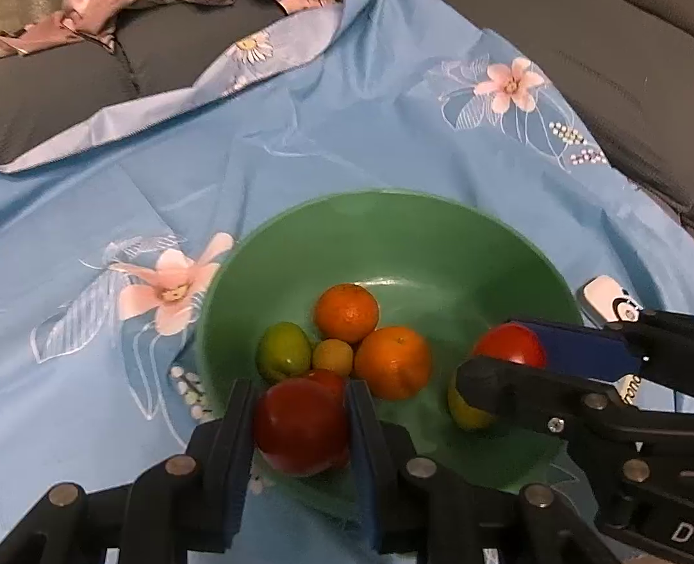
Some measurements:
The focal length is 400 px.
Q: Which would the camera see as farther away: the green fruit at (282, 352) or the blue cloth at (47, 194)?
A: the blue cloth
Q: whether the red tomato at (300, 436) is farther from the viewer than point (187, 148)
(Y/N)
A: N
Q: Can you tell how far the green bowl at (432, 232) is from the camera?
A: about 27.0 cm
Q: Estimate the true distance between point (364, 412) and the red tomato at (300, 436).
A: about 1.8 cm
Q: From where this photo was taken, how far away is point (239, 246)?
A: about 22.0 cm
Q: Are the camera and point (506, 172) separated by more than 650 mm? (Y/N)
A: N
